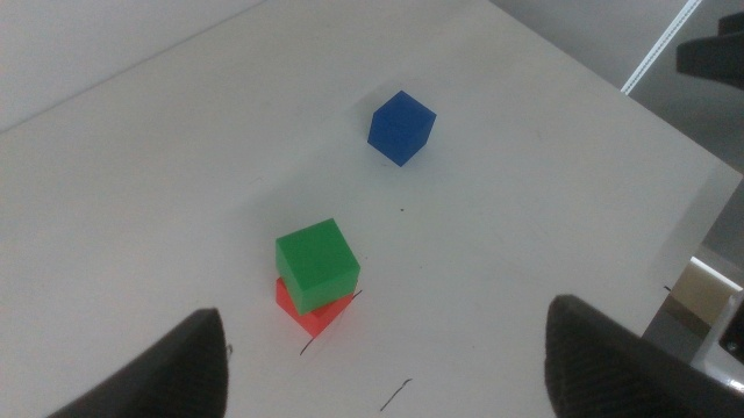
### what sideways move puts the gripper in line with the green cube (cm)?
4.5 cm left

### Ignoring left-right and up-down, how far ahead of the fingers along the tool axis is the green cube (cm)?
26.4 cm

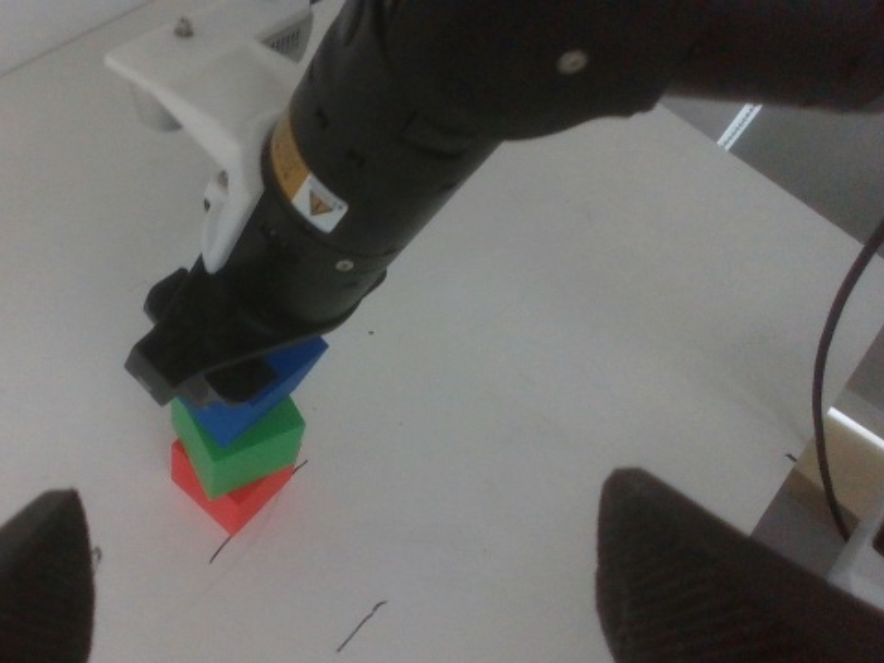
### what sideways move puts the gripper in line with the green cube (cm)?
4.9 cm left

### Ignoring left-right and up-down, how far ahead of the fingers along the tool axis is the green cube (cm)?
26.6 cm

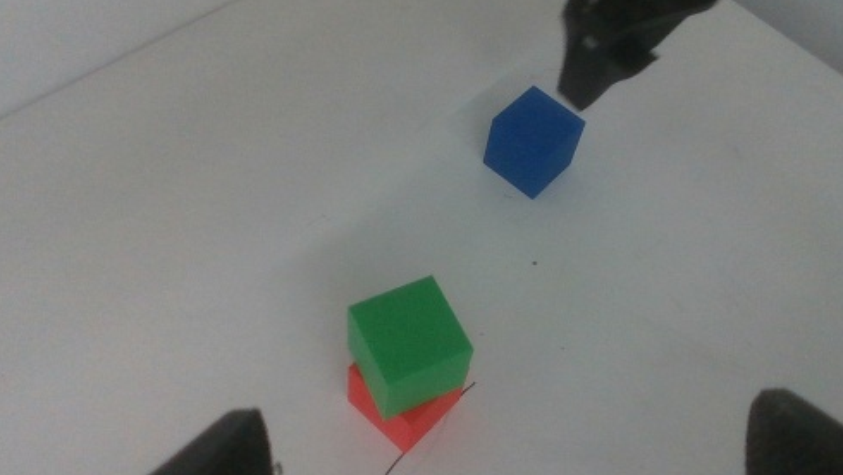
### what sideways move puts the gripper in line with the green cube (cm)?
4.4 cm left

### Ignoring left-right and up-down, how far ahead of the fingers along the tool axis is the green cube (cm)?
26.4 cm

